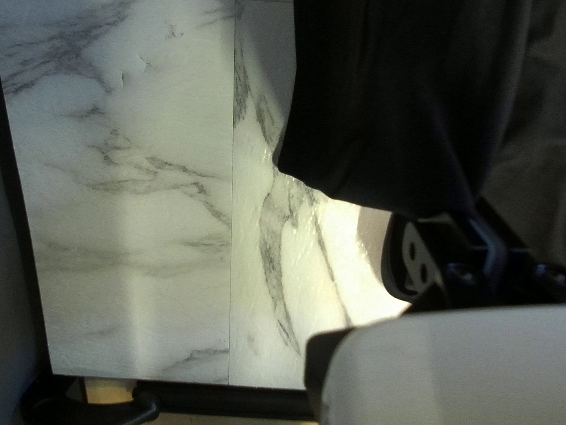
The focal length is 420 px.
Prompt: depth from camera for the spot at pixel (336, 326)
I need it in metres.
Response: 0.353 m.

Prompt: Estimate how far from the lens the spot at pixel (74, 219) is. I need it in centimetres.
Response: 31.9 cm.

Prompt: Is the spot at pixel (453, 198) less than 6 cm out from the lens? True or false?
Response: False.

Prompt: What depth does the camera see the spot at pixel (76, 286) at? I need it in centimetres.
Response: 34.1 cm.

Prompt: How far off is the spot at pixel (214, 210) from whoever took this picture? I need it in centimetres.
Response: 31.6 cm.

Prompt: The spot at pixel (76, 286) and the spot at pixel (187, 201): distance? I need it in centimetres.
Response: 12.2 cm.

